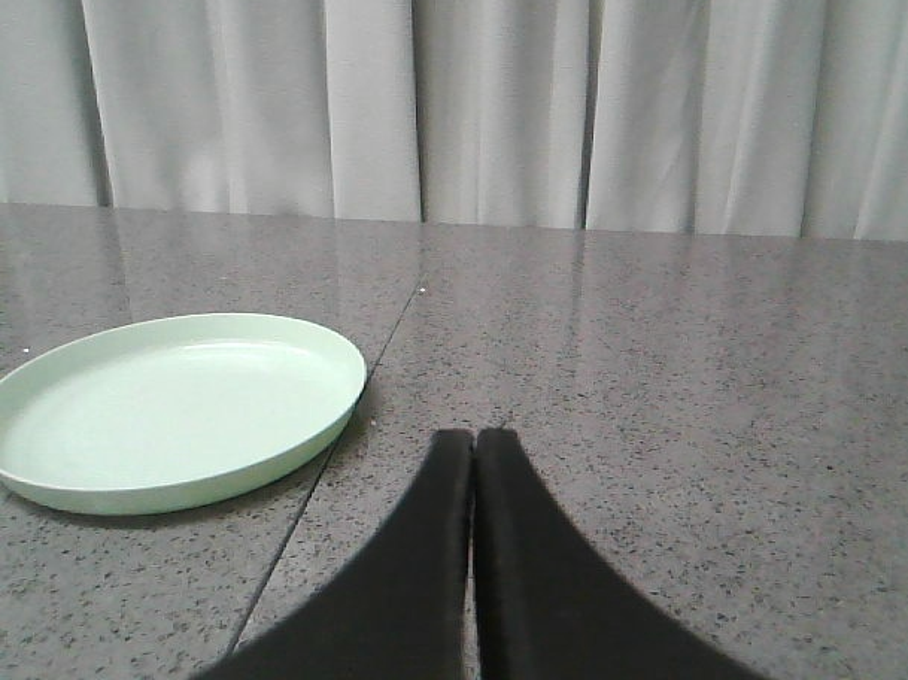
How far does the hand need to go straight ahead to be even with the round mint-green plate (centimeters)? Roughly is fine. 24
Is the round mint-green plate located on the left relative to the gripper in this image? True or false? True.
